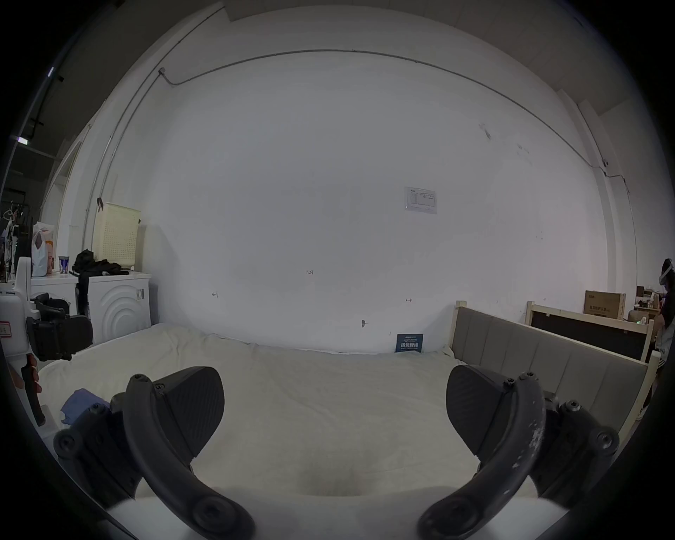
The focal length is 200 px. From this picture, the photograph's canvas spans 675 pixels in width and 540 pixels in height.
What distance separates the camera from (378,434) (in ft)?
1.486

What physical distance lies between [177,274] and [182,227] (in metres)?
0.356

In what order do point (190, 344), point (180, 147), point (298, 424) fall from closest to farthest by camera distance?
point (298, 424)
point (190, 344)
point (180, 147)

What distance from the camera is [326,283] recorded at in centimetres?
117.3

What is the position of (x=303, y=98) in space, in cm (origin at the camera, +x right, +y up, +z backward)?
(-26.2, 133.1, -115.1)

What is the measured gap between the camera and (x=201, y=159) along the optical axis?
1165mm

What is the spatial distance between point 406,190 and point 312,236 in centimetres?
67.3

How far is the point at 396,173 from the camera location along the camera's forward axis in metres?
1.175

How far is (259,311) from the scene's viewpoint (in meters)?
1.167

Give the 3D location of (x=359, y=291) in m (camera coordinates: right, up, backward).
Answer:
(0.128, -0.127, -1.174)

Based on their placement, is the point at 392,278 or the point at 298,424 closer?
the point at 298,424

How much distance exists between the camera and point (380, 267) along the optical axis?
117.6 centimetres

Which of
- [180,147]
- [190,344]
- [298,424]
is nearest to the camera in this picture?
[298,424]

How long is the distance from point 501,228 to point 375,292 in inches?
44.05

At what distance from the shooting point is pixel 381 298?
1.174 metres

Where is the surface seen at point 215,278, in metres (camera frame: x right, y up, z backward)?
(-0.815, -0.054, -1.172)

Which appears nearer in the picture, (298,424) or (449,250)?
(298,424)

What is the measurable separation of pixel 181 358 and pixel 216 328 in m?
0.468

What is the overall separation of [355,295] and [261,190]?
2.959 ft

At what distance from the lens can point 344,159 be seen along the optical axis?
1.170 meters

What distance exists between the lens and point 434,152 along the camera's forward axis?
1171 millimetres

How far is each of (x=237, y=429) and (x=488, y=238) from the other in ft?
5.650
